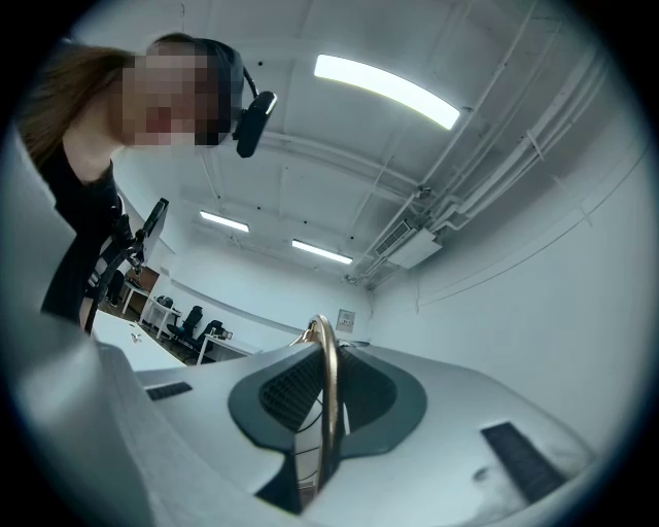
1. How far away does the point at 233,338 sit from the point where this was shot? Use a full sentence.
In this image, the depth of the point at 233,338 is roughly 9.7 ft.
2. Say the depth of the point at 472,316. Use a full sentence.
From the lens, the point at 472,316 is about 4.6 ft away.
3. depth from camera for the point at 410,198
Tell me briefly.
The scene depth at the point at 410,198 is 5.4 ft.
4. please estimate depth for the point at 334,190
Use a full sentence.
The point at 334,190 has a depth from the camera of 7.7 ft.
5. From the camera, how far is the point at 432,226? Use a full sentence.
Along the camera's viewing axis, the point at 432,226 is 5.9 ft out.
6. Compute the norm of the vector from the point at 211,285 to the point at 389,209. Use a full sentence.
Between the point at 211,285 and the point at 389,209, the distance is 13.9 ft.
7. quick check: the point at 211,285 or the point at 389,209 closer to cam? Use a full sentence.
The point at 211,285 and the point at 389,209 differ in depth, and the closer of them is the point at 389,209.
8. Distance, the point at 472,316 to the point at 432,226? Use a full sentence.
A straight line from the point at 472,316 to the point at 432,226 would be 4.0 ft long.
